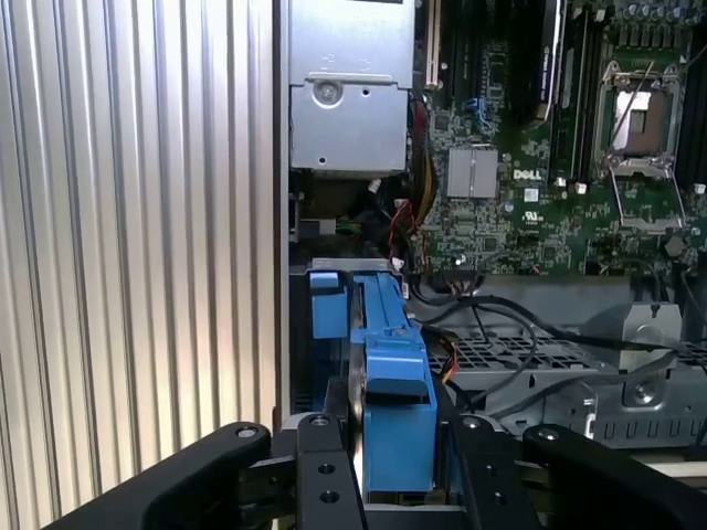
**Question:** Which sits further from the lens, the point at column 292, row 301 or the point at column 262, row 146? Format: JSON
**Answer:** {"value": "point at column 262, row 146"}

**Question:** Tell me: the point at column 186, row 481 or the point at column 146, row 105, which is nearer the camera? Format: JSON
**Answer:** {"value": "point at column 186, row 481"}

**Question:** How far does the camera sit from the point at column 583, row 120, in millimetres? Format: JSON
**Answer:** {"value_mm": 384}

**Question:** What depth does the camera see the point at column 297, row 87 at, in millimetres? Format: JSON
**Answer:** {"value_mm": 229}

**Question:** Can you tell how far the point at column 236, row 419 is from the camera, in millimetres? Format: JSON
**Answer:** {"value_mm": 437}

